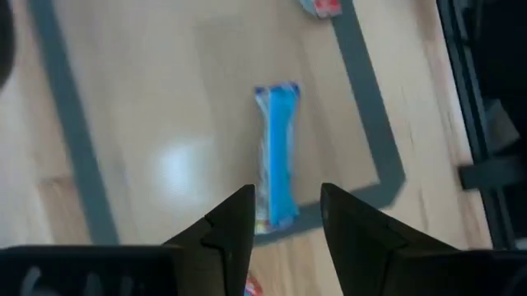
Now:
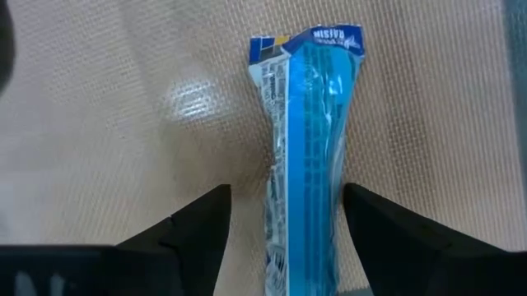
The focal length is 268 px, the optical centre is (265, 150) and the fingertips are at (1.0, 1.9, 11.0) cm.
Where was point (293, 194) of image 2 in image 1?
[272, 147]
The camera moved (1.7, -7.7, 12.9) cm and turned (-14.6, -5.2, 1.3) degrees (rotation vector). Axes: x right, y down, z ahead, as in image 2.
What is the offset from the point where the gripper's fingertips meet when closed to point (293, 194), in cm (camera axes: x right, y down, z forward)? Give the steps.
Same point in image 1: (272, 147)
Lens distortion: small
With the camera's turn undone = (272, 147) rotated by (14.6, 5.2, -1.3) degrees = (296, 76)
Disparity in y = 76 - 194 = -118 px
Pixels from centre = 76 - 150 = -74 px
Depth = (focal length * move down - pixels from centre * move ahead) / disparity = (268 * (-7.7) - (-74) * 12.9) / (-118) = (-2063.6 - (-954.6)) / (-118) = -1109 / (-118) = 9.4 cm
Right of the camera = (x - centre x) * depth / focal length = (293 - 265) * 9.4 / 268 = 1.0 cm
Down from the camera = (y - centre y) * depth / focal length = (194 - 150) * 9.4 / 268 = 1.5 cm
Offset = (right, down, depth) - fingertips = (1.0, 1.5, 9.4) - (1.0, 1.9, 11.0) = (0.0, -0.4, -1.6) cm
Would closing now pinch that exact spot? yes
